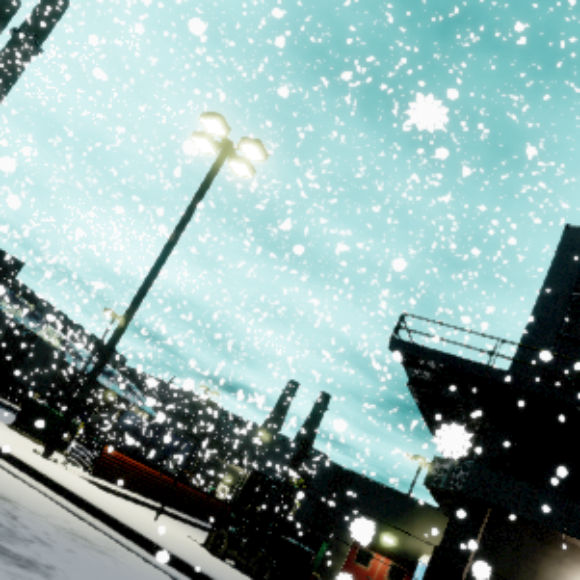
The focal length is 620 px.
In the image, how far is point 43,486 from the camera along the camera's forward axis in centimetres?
1102

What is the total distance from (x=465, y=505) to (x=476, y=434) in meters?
5.31

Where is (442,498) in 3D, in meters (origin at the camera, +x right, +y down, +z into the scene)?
(5.17, 7.22, 20.90)

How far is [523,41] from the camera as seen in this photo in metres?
14.5

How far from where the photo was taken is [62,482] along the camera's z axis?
11.1 metres

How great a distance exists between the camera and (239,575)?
11.4 metres

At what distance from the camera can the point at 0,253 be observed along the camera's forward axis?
50177mm

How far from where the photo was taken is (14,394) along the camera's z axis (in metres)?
49.4

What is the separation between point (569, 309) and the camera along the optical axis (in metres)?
21.4

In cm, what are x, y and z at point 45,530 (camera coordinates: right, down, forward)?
(-320, 316, 767)

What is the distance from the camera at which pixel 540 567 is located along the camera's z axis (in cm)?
1766

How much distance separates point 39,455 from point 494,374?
12435mm

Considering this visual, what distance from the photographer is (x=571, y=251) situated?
22142 mm

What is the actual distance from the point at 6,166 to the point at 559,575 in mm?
17894

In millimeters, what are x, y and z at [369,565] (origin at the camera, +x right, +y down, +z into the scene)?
(3470, 12380, 26794)

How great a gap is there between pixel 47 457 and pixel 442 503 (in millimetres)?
14145
